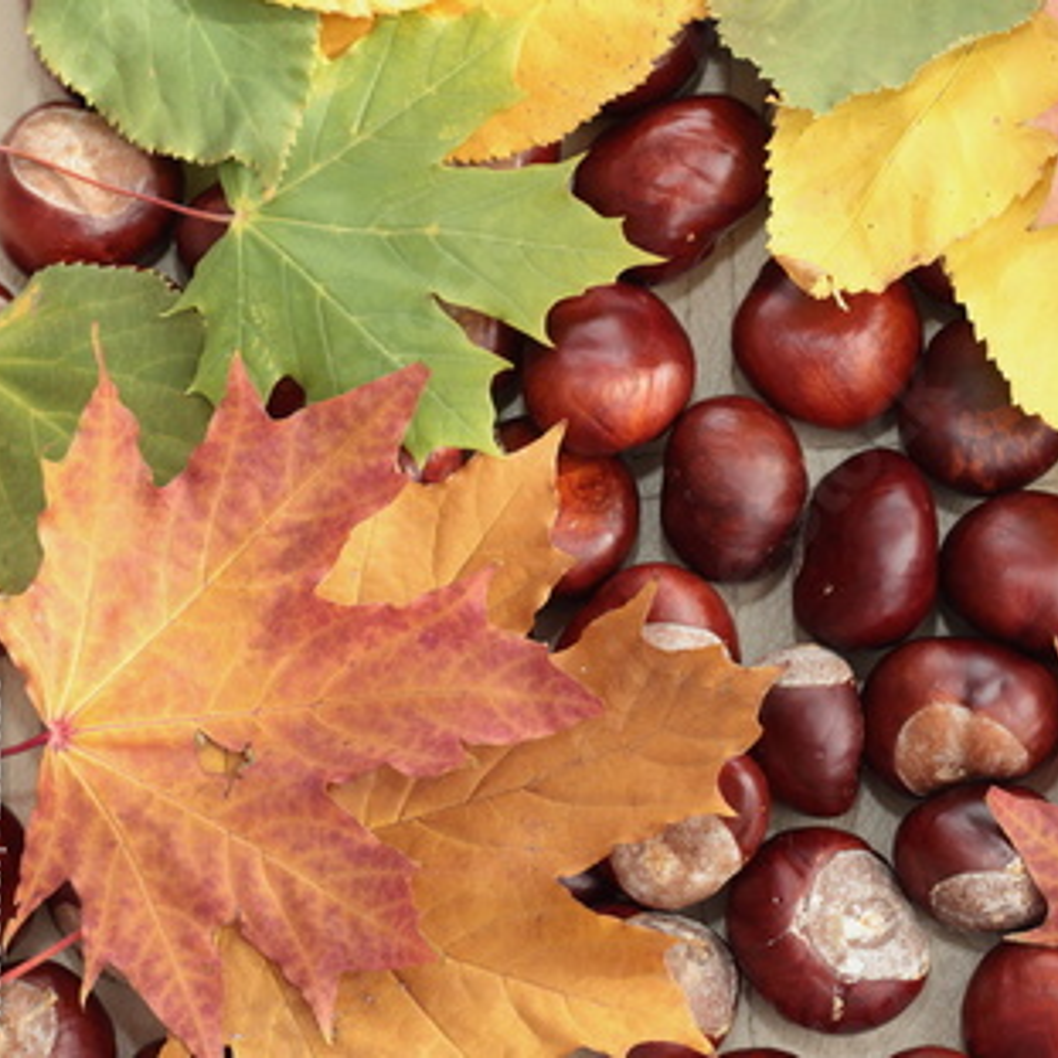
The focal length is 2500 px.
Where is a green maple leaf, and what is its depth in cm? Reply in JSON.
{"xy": [396, 233], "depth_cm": 35.1}
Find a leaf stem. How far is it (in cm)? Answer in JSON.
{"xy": [103, 185], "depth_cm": 36.4}
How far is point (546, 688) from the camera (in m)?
0.320
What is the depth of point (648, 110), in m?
0.382
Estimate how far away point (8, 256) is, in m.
0.378
